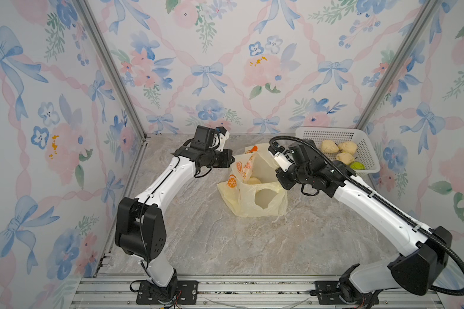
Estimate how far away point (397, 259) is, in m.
0.51
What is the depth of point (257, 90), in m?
1.07
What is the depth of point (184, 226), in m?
0.91
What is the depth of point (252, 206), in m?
0.79
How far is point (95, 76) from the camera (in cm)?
87.0
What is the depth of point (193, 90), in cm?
106.1
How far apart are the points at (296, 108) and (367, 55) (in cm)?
36.7
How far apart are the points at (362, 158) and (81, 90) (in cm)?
122.2
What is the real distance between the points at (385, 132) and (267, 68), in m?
0.62
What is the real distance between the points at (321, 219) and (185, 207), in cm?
58.2
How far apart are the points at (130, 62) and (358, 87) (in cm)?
103.9
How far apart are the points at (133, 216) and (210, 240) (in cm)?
43.6
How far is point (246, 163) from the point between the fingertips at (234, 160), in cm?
7.1
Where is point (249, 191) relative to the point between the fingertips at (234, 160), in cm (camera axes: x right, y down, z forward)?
5.6, 10.7, -9.2
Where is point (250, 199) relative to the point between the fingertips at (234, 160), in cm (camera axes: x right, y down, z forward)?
5.9, 13.6, -8.7
